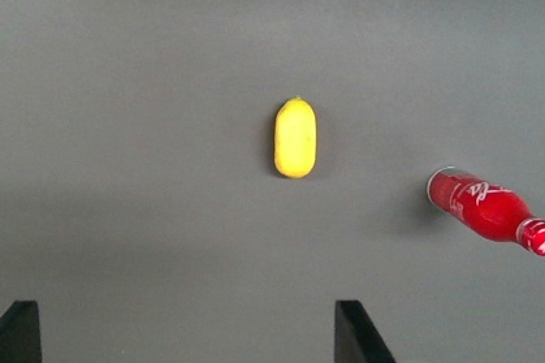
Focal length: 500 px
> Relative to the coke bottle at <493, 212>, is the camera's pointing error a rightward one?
no
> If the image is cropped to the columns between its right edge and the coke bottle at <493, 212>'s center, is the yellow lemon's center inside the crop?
no
